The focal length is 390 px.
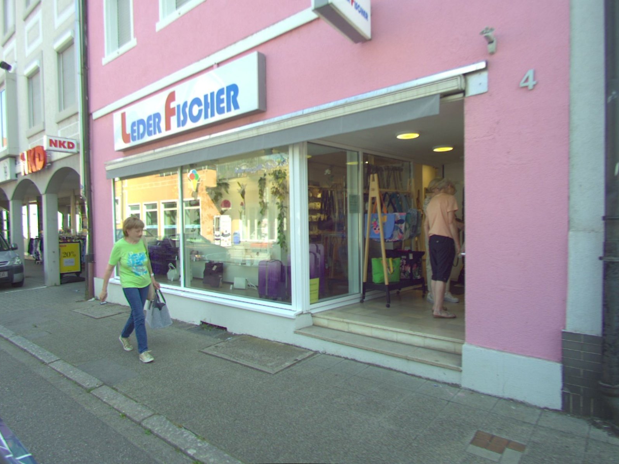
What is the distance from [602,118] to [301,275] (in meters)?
3.12

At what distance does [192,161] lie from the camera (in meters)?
5.75

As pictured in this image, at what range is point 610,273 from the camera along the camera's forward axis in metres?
2.76

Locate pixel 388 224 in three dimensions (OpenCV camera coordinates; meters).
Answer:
(1.06, -0.10, 5.22)

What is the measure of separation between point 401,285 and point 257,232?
245cm

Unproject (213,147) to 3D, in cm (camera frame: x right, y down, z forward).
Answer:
(-137, -117, 543)

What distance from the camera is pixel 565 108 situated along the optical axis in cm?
293

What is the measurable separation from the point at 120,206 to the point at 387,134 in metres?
5.74

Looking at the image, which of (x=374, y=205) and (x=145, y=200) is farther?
(x=145, y=200)

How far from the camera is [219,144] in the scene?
5.32 metres

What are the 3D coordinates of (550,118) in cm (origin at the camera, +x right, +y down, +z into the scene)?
(184, -84, 300)

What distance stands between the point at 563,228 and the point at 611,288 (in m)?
0.50

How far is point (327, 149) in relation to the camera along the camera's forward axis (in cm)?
567

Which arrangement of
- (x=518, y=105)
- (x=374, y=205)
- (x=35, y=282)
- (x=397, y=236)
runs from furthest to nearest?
(x=35, y=282) > (x=374, y=205) > (x=397, y=236) > (x=518, y=105)

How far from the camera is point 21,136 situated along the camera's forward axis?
37.3 feet

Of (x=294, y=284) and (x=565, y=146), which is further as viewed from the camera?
(x=294, y=284)

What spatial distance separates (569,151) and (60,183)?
11445 millimetres

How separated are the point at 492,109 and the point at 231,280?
5.00 m

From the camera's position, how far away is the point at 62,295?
8.99 metres

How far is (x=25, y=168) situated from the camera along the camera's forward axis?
10.5 metres

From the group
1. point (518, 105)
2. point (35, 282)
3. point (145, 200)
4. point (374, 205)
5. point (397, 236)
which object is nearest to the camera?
point (518, 105)

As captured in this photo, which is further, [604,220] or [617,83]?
[604,220]

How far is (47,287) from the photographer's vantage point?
10.3 meters
